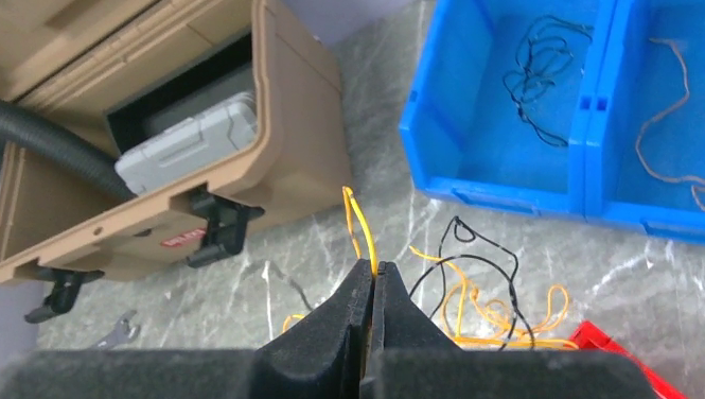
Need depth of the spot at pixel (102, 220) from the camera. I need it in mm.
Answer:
481 mm
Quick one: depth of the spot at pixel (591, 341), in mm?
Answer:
293 mm
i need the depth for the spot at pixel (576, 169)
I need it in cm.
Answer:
32 cm
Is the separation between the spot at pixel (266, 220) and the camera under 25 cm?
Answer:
no
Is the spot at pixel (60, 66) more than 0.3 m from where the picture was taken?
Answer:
yes
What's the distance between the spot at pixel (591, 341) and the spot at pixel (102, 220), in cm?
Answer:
46 cm
